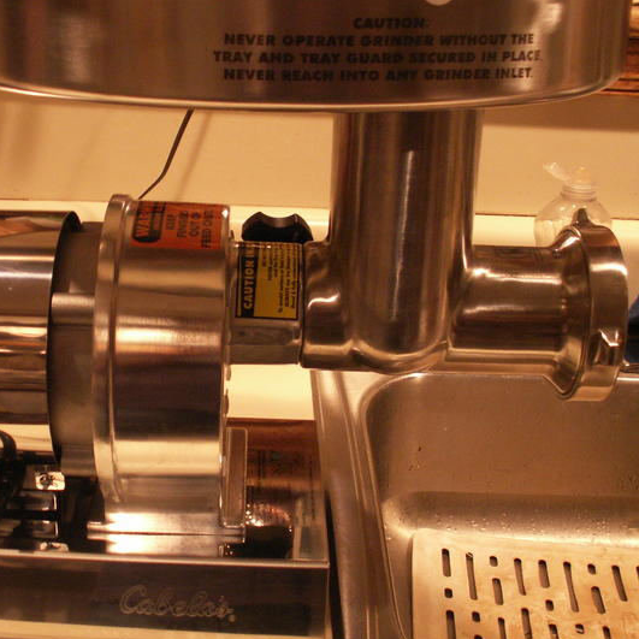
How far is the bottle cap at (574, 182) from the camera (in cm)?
98.5
